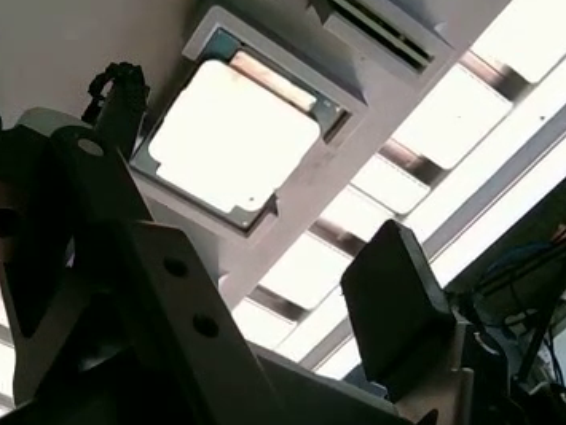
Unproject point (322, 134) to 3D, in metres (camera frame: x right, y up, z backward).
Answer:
(0.012, 0.025, -0.201)

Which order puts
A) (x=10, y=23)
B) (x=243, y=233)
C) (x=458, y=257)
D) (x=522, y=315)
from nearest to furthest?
(x=10, y=23), (x=243, y=233), (x=458, y=257), (x=522, y=315)

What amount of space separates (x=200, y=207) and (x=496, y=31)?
11.0 cm

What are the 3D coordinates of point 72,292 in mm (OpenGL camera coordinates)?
(-32, -12, -94)

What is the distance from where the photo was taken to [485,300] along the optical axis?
125.3 cm

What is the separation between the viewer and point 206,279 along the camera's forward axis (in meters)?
0.09

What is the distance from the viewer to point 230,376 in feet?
0.25

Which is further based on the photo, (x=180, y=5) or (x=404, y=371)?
(x=180, y=5)

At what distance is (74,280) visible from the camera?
0.309 ft

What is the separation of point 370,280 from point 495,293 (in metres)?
1.18

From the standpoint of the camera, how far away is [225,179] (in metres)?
0.20

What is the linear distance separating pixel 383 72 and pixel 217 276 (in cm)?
9.7

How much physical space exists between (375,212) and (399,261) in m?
0.09

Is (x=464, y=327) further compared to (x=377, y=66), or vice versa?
(x=377, y=66)

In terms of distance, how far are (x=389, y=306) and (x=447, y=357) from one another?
2.4 cm

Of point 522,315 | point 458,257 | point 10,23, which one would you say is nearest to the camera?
point 10,23

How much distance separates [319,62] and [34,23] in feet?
0.29

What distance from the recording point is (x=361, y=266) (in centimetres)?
15.8

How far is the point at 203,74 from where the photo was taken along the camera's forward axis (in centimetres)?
18.2

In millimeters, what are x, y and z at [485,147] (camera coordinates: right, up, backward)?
(70, 23, -228)

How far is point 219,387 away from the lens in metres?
0.07

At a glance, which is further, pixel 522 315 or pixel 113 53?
pixel 522 315

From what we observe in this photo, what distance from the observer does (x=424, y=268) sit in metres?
0.15
